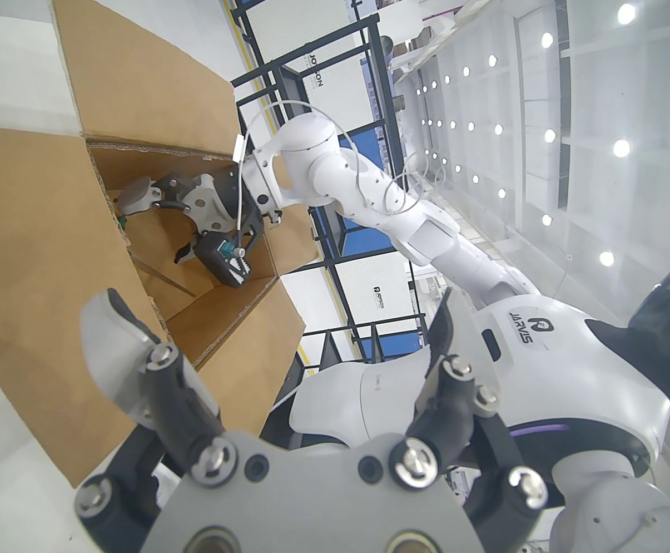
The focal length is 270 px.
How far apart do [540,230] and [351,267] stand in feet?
11.65

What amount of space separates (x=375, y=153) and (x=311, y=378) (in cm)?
283.6

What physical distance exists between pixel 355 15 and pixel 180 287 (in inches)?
122.52

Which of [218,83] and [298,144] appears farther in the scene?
[218,83]

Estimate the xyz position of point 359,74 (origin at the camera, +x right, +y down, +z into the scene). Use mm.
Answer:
(243, -1984, 2595)

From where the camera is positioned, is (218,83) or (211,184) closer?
(211,184)

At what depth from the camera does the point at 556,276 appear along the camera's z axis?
4.27 meters

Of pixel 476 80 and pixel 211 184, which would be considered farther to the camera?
pixel 476 80

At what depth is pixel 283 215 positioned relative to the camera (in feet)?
1.70

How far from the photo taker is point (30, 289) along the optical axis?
0.447ft

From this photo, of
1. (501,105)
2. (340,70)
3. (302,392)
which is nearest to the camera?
(302,392)

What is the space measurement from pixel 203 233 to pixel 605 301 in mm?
5351

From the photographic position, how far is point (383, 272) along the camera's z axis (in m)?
3.58

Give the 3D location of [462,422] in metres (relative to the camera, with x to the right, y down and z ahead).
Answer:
(0.034, 0.039, 0.072)

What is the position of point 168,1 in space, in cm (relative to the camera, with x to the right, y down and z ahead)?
(-104.5, -175.4, 148.9)

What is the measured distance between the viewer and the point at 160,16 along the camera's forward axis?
4.610 ft

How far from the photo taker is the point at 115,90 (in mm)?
211

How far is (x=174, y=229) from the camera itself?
0.47 m

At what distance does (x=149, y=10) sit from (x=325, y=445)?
2.26 metres

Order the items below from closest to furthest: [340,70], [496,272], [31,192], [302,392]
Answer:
1. [31,192]
2. [496,272]
3. [302,392]
4. [340,70]

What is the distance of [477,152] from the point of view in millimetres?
5464

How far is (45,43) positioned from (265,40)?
2972 mm

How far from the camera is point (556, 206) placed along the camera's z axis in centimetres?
430.4
